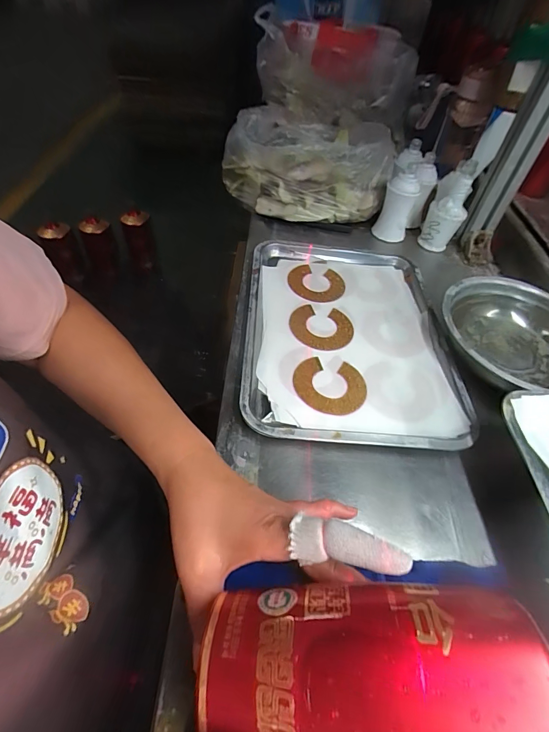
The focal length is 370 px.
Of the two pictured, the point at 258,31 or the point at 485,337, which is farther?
the point at 258,31

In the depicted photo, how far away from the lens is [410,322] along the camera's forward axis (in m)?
0.51

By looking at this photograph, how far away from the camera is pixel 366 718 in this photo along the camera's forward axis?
16.4cm

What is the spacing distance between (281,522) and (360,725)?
0.330 ft

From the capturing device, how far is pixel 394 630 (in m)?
0.18

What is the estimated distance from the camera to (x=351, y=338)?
0.48 metres

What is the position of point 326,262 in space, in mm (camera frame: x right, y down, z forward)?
(83, -165, 584)

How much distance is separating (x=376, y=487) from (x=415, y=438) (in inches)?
2.52

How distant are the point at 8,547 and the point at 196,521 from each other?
0.354 ft

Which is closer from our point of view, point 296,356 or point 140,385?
point 140,385

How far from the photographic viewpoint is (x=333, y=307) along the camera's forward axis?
1.679 feet

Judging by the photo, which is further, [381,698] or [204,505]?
[204,505]

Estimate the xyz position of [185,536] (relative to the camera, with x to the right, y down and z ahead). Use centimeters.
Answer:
(-5.8, 11.2, 24.1)

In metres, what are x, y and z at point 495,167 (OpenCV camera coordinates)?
(0.348, -0.313, 0.578)

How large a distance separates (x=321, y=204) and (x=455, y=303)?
0.933ft

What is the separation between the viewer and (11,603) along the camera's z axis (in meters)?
0.22

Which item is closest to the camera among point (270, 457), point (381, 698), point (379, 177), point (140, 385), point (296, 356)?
point (381, 698)

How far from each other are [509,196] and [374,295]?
11.23 inches

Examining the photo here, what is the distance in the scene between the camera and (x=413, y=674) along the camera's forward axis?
0.17m

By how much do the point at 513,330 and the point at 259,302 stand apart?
34.7cm

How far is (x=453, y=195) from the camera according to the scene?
590 millimetres

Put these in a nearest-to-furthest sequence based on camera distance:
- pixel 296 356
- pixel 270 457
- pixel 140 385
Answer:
pixel 140 385, pixel 270 457, pixel 296 356

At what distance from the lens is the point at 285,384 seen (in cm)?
41.3
